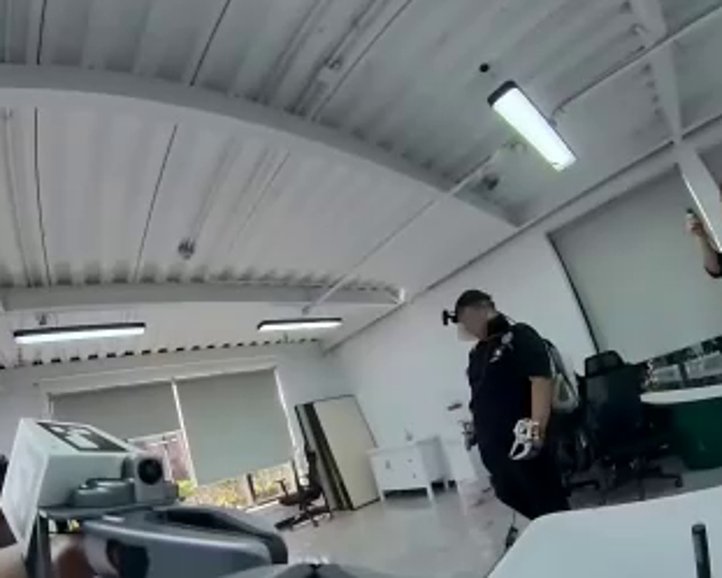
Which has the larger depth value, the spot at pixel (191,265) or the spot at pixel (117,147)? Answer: the spot at pixel (191,265)
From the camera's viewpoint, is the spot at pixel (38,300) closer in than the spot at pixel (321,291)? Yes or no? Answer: yes
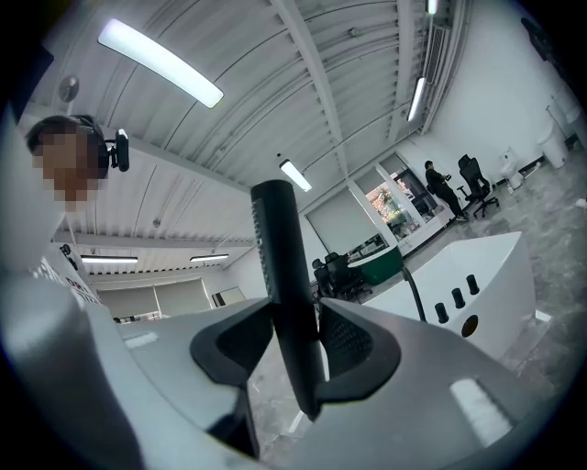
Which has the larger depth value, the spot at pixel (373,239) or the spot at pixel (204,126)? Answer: the spot at pixel (373,239)
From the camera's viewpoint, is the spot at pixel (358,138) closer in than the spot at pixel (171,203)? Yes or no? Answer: no
